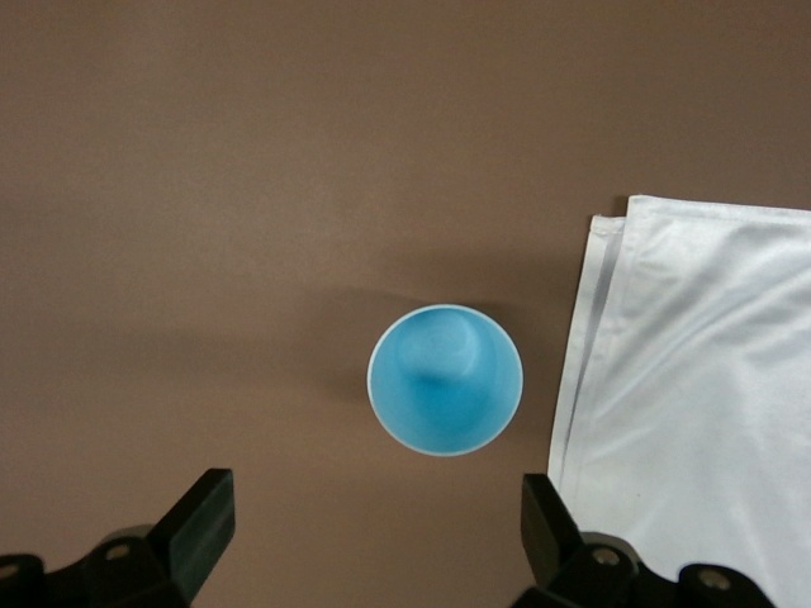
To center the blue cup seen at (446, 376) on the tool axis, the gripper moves 3.5 cm right and 0.3 cm up.
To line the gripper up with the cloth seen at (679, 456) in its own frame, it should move 19.2 cm right and 5.1 cm down.
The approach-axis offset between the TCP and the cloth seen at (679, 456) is 15.9 cm.
